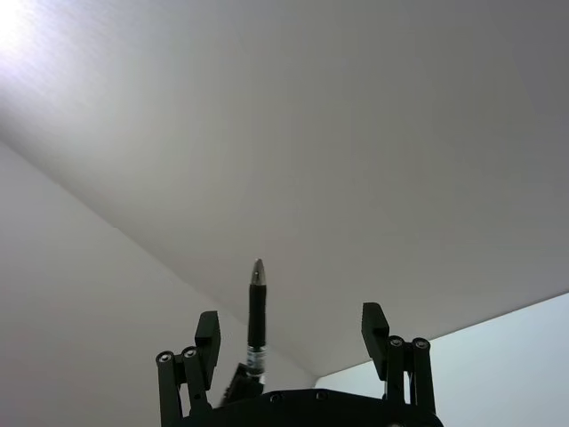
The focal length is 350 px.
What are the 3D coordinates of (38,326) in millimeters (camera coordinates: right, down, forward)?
(-524, 242, 749)

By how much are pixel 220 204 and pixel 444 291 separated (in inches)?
14.53

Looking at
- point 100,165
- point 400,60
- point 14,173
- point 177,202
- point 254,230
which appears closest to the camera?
point 400,60

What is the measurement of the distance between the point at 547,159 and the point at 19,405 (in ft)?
3.004

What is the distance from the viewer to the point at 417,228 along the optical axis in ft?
1.376

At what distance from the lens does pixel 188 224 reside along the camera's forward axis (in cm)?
70.7

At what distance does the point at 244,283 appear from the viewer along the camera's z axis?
755mm

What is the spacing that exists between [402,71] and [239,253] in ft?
1.508

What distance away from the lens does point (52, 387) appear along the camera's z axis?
0.697 m

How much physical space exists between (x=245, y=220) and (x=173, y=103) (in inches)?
8.48

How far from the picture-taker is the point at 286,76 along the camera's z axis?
376 millimetres

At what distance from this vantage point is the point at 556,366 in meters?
0.340

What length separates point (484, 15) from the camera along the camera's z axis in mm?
259

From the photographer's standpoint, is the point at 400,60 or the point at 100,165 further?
the point at 100,165

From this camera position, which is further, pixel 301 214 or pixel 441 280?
pixel 301 214

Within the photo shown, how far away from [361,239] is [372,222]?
40mm

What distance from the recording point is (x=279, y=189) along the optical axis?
19.67 inches

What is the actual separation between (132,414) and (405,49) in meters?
0.820

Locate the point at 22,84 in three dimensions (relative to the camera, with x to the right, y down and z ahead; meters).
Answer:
(-0.532, -0.267, 0.713)

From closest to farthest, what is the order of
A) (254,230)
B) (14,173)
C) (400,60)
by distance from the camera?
(400,60), (254,230), (14,173)

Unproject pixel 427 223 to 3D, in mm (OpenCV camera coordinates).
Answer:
(170, 12, 409)

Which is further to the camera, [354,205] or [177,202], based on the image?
[177,202]

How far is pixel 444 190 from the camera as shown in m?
0.370
